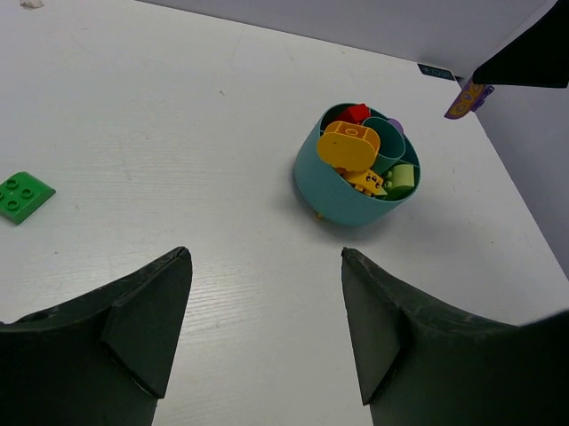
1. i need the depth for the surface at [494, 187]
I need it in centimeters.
67.1 centimeters.
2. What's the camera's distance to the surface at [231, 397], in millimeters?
336 millimeters.
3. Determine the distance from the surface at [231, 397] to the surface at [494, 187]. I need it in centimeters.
61.9 centimeters.
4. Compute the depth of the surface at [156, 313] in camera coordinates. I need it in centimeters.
10.7 centimeters.
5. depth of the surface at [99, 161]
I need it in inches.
15.4 inches.
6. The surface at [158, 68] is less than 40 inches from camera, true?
Yep.
